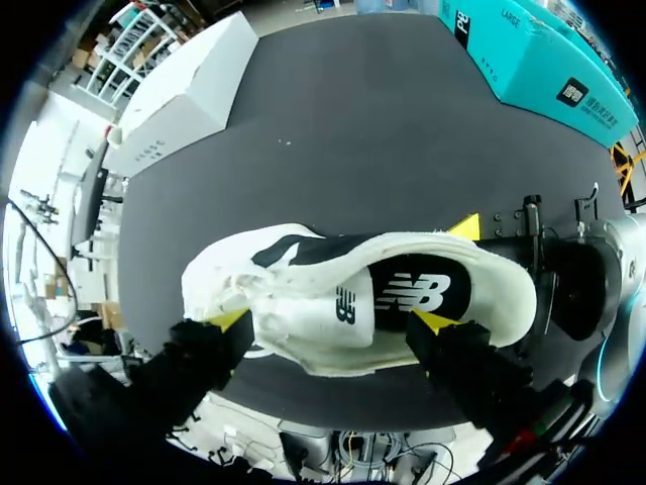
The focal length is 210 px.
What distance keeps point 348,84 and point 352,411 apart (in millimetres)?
401

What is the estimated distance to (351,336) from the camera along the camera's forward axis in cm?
11.4

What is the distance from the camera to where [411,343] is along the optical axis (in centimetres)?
9.3

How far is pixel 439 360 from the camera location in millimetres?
64

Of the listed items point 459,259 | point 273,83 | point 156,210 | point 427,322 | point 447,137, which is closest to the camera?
point 427,322

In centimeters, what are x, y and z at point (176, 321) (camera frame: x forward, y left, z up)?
(25.3, 23.8, -13.2)

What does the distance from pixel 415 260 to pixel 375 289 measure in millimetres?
36

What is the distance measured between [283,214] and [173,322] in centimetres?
26.0

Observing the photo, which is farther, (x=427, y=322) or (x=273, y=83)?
(x=273, y=83)

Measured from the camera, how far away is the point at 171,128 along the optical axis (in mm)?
234

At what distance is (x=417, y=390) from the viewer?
16.5 centimetres

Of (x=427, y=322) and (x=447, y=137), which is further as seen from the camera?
(x=447, y=137)

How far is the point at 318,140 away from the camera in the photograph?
0.226 m

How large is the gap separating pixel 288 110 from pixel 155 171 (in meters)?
0.310

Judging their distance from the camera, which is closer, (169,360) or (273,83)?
(169,360)

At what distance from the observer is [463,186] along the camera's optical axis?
18.1 cm

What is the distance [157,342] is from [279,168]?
1.249 feet

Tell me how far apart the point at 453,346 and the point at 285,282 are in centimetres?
8.9

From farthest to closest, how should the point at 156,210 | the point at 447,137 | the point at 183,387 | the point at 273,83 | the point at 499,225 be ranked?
the point at 156,210
the point at 273,83
the point at 447,137
the point at 499,225
the point at 183,387

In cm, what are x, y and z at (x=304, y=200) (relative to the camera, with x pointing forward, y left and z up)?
(22.1, 2.4, 3.9)

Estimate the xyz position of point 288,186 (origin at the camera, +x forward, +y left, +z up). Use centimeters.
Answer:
(22.8, 4.3, 5.7)

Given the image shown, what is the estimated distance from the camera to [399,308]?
14.5cm

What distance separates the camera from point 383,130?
0.209 metres
